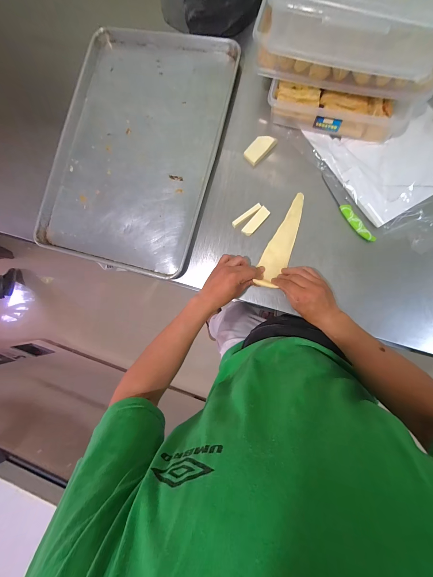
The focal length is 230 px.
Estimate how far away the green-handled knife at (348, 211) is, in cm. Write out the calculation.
Edge pixels: (321, 171), (369, 242)
Real span across the view ≈ 19.0 cm
Span in pixels = √((369 - 321)² + (242 - 171)²) = 86 px
Distance = focal length × real span / span in pixels = 230 × 19.0 / 86 = 50.8 cm
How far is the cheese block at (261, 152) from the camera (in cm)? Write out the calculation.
Edge pixels: (271, 136), (247, 161)
Real span across the view ≈ 8.2 cm
Span in pixels = √((271 - 247)² + (161 - 136)²) = 35 px
Distance = focal length × real span / span in pixels = 230 × 8.2 / 35 = 53.9 cm
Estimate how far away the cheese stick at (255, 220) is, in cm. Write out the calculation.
Edge pixels: (267, 209), (244, 234)
Real span across the view ≈ 7.9 cm
Span in pixels = √((267 - 244)² + (234 - 209)²) = 34 px
Distance = focal length × real span / span in pixels = 230 × 7.9 / 34 = 53.4 cm
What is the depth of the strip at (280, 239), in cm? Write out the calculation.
Edge pixels: (303, 195), (262, 286)
Real span across the view ≈ 23.1 cm
Span in pixels = √((303 - 262)² + (286 - 195)²) = 100 px
Distance = focal length × real span / span in pixels = 230 × 23.1 / 100 = 53.1 cm
